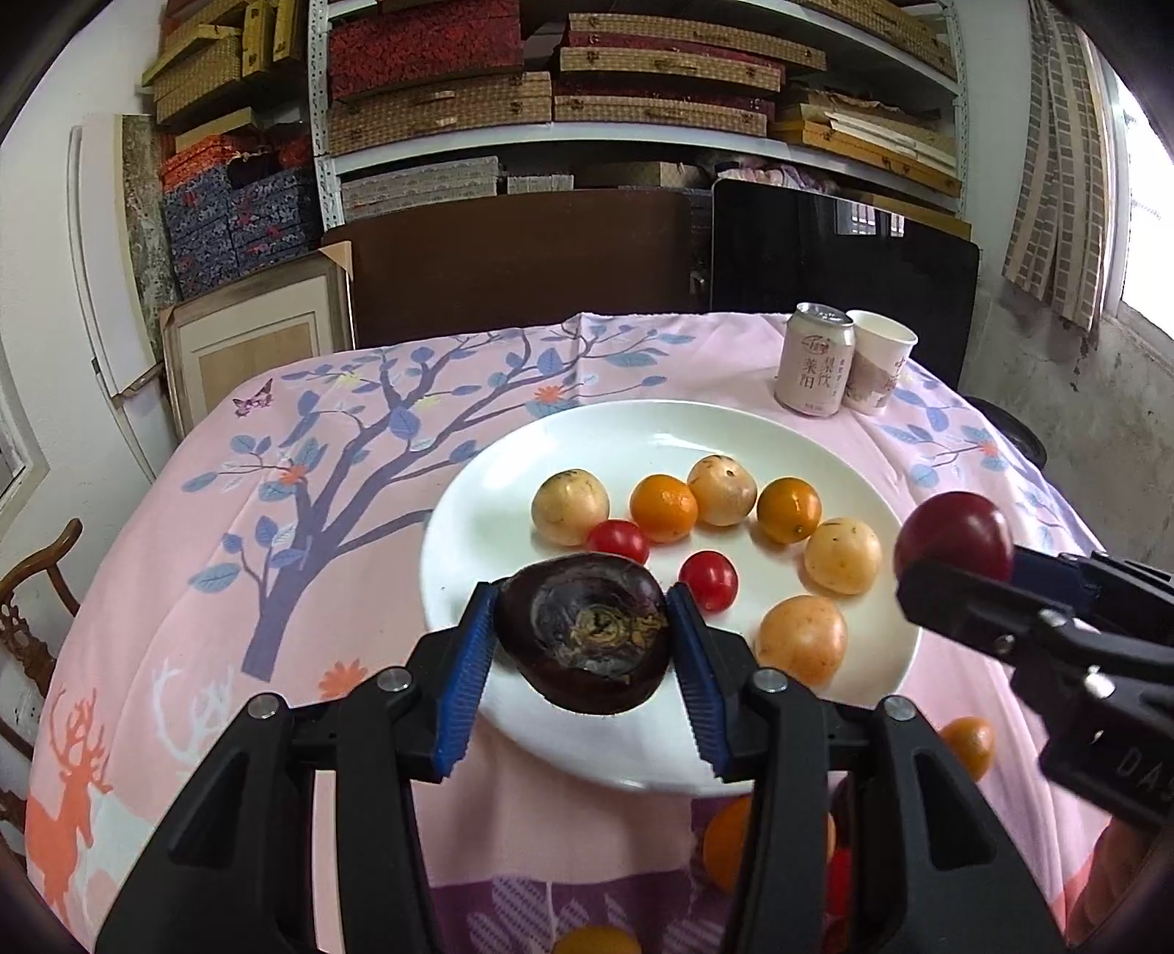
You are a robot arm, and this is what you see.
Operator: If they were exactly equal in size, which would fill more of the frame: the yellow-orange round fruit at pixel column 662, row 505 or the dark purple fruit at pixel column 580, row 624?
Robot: the dark purple fruit
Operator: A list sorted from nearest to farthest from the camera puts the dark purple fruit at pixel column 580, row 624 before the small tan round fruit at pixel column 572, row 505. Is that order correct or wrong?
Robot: correct
